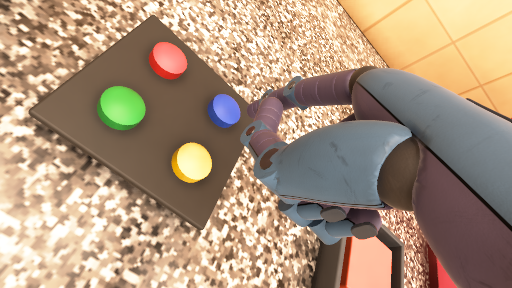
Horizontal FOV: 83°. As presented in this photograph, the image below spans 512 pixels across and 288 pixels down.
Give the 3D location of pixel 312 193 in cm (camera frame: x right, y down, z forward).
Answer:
(2.0, 1.8, 10.4)

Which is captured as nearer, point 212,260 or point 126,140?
point 126,140

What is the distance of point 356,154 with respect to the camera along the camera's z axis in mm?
87

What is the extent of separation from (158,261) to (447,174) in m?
0.183

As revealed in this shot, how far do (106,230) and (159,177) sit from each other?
0.045 metres

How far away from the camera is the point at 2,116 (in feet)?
0.547

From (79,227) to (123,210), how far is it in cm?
2.6

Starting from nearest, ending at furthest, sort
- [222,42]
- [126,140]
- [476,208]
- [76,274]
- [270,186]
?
[476,208] → [270,186] → [76,274] → [126,140] → [222,42]

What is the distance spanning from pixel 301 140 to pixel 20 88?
17.8 centimetres

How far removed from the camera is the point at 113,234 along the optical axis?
7.19 inches

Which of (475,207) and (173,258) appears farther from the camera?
(173,258)

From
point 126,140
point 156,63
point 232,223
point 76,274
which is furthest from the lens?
point 232,223

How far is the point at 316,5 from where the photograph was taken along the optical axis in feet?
1.635

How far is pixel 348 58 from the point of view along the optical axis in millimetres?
509

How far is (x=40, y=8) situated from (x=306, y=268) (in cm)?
30.1

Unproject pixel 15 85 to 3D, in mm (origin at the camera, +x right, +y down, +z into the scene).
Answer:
(-146, -36, 176)

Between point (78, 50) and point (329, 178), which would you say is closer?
point (329, 178)

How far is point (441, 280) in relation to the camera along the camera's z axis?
394 millimetres

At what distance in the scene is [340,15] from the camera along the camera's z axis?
0.554 m

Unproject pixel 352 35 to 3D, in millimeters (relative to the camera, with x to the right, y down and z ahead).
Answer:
(186, -209, 558)

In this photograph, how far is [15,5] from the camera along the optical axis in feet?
0.628

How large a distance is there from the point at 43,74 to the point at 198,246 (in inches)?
6.18

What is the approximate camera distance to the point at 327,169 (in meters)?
0.094
